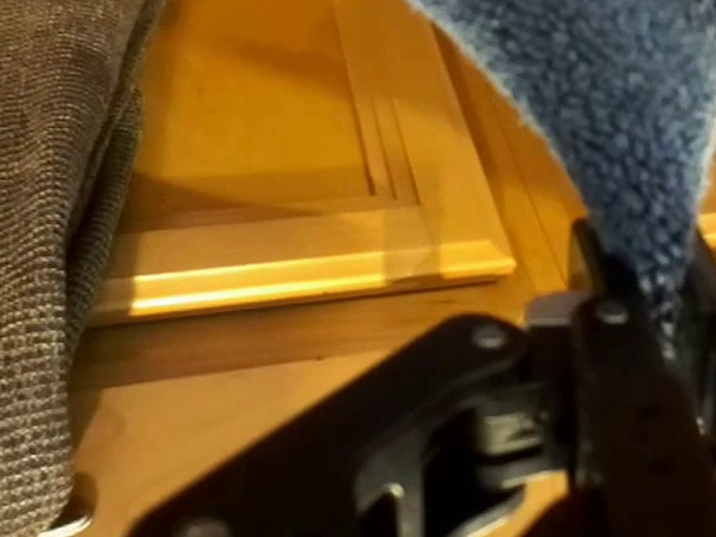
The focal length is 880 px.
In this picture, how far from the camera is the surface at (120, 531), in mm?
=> 310 mm
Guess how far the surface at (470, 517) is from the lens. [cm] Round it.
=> 12 cm
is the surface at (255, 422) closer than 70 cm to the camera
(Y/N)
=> Y
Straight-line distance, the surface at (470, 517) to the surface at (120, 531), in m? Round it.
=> 0.22 m
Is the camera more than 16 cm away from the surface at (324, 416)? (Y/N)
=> N
